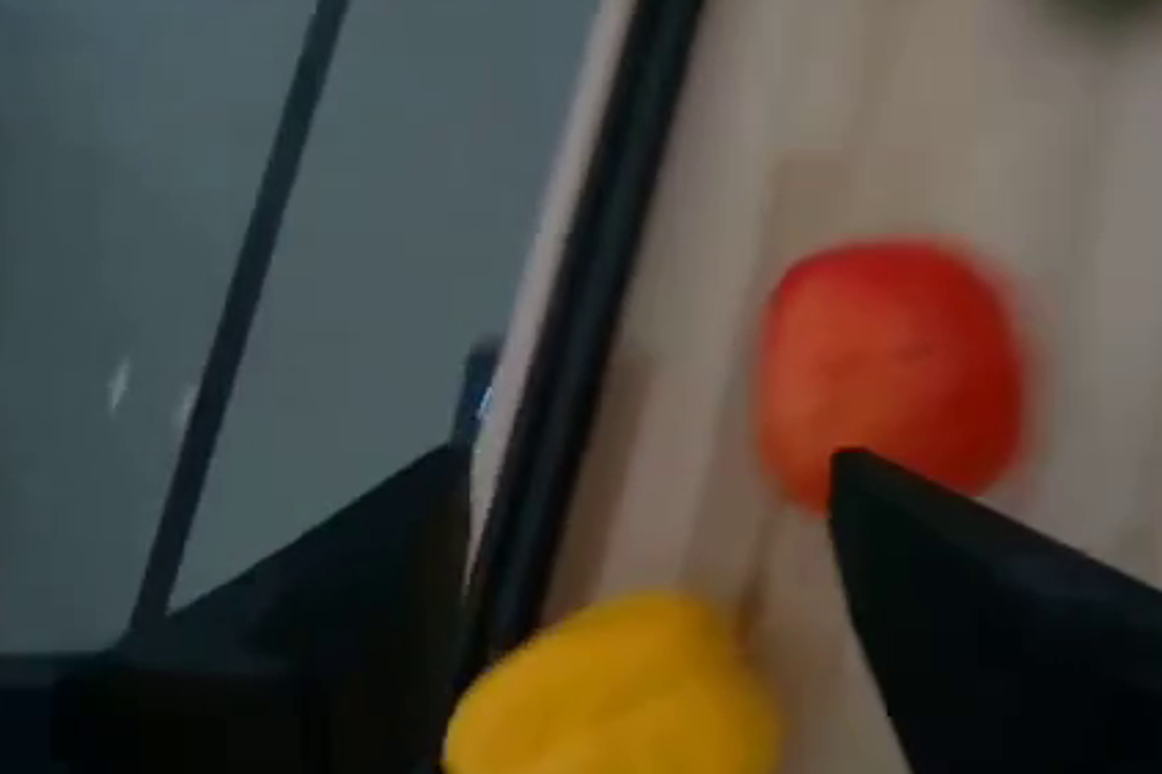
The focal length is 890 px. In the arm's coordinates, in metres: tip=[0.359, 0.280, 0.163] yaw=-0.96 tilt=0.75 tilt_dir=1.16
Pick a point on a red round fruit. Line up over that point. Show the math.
Red round fruit: pixel (888, 363)
Going straight down, the gripper lands at: (884, 546)
Error right in the image ≈ 0.015 m
Error up in the image ≈ 0.037 m
Image right, in the arm's axes = (cos(yaw), sin(yaw)) = (cos(-0.96), sin(-0.96)) = (0.574, -0.819)
Image up, in the arm's axes = (-sin(yaw), cos(yaw)) = (0.819, 0.574)
Move = error right * image right + error up * image up = 0.015 * (0.574, -0.819) + 0.037 * (0.819, 0.574) = (0.039, 0.009) m
Target = tip + move = (0.359, 0.280) + (0.039, 0.009) = (0.398, 0.289) m
Length of the move = sqrt(0.039^2 + 0.009^2) = 0.040 m
Lined up before moving (within 0.02 m)? 0.040 >= 0.02, so no
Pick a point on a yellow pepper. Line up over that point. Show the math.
Yellow pepper: pixel (613, 731)
Going straight down, the gripper lands at: (884, 546)
Error right in the image ≈ -0.060 m
Error up in the image ≈ -0.046 m
Image right, in the arm's axes = (cos(yaw), sin(yaw)) = (cos(-0.96), sin(-0.96)) = (0.574, -0.819)
Image up, in the arm's axes = (-sin(yaw), cos(yaw)) = (0.819, 0.574)
Move = error right * image right + error up * image up = -0.060 * (0.574, -0.819) + (-0.046) * (0.819, 0.574) = (-0.072, 0.023) m
Target = tip + move = (0.359, 0.280) + (-0.072, 0.023) = (0.287, 0.303) m
Length of the move = sqrt((-0.072)^2 + 0.023^2) = 0.076 m
Lined up before moving (within 0.02 m)? 0.076 >= 0.02, so no
